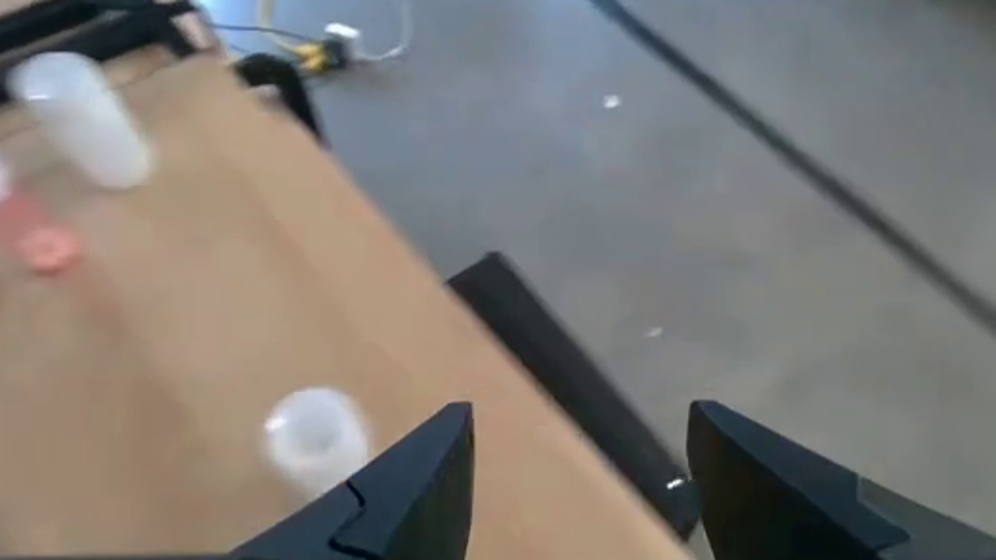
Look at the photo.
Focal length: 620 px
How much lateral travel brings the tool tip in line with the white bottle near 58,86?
left: 22.2 cm
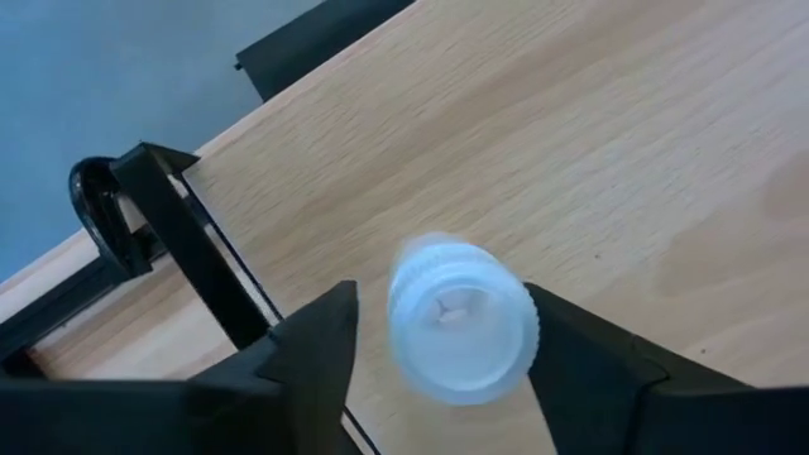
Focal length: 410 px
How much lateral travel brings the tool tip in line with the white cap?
right: 0.1 cm
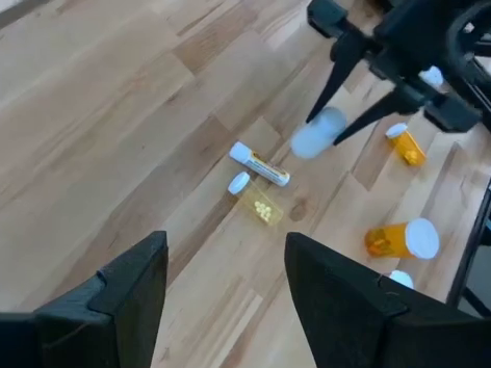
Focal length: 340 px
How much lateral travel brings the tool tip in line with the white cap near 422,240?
right: 23.5 cm
